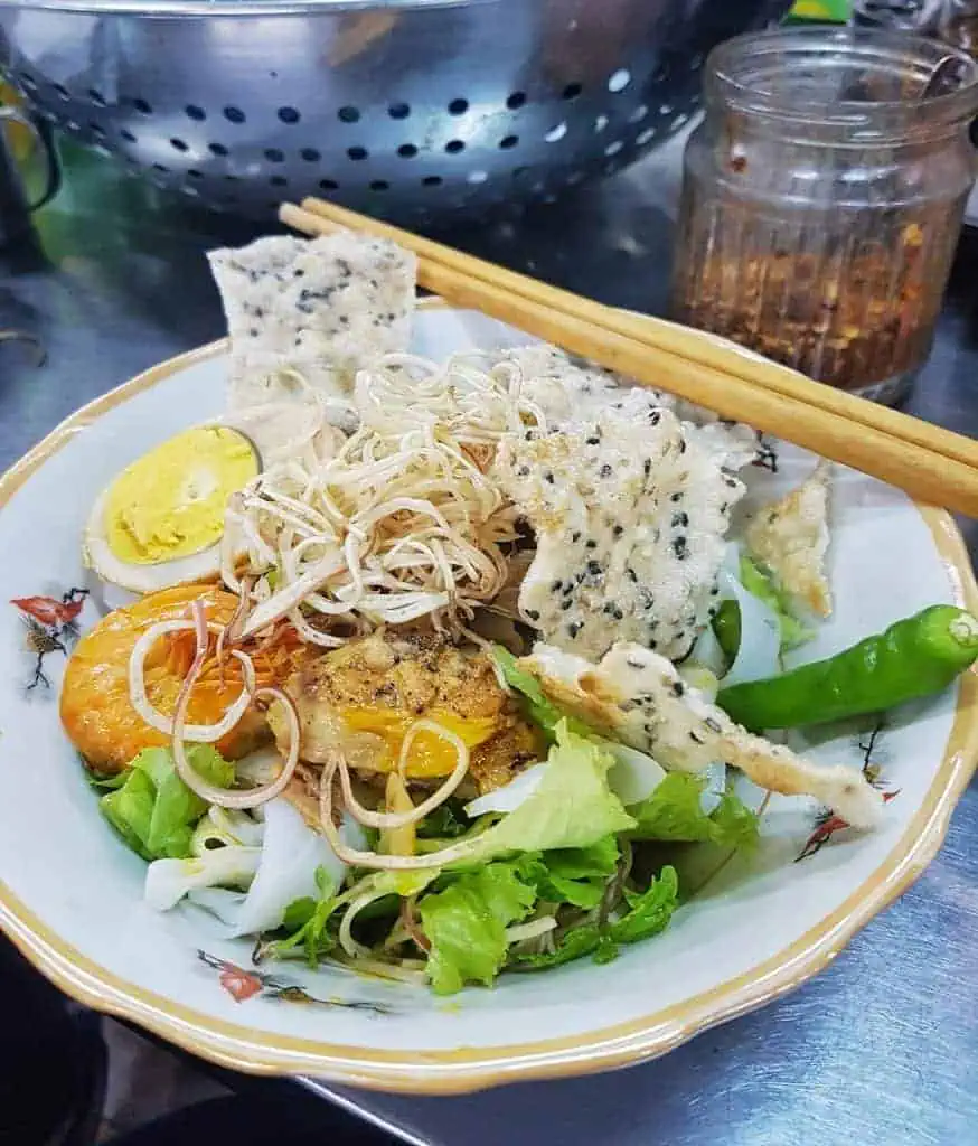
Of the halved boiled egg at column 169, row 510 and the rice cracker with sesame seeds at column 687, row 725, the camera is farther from the halved boiled egg.
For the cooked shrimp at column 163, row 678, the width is 3 centimeters.
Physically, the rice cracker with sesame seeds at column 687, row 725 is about 7 centimeters in length.
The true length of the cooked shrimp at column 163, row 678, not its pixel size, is 5 centimeters.
